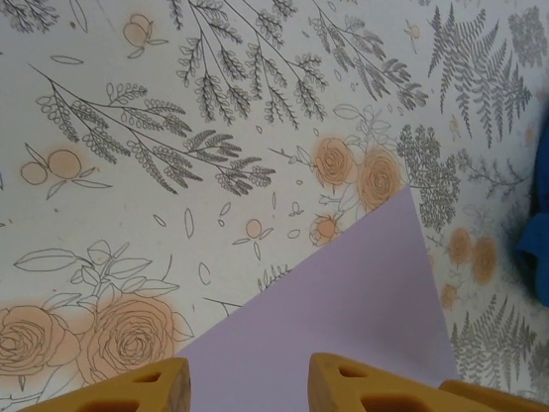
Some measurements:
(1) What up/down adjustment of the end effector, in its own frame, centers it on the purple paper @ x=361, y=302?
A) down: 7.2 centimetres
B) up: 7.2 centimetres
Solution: A
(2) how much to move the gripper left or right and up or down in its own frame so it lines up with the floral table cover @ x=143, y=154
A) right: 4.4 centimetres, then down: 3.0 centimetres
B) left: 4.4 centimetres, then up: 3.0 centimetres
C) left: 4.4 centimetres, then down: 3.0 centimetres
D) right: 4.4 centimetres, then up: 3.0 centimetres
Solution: B
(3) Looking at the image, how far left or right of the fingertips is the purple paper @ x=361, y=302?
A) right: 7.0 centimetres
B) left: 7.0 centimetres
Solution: A
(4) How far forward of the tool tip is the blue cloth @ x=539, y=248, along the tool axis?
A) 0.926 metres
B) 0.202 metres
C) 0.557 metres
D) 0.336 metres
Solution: B
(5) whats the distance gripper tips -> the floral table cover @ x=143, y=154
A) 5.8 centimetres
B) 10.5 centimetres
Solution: B
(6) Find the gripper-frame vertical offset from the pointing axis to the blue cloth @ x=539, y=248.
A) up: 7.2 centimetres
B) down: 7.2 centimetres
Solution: B
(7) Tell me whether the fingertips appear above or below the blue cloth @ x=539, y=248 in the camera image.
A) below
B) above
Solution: A
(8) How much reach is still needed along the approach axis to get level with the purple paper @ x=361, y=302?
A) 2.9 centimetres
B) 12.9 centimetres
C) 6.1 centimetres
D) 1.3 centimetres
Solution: B
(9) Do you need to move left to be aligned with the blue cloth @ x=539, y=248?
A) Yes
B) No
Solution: B
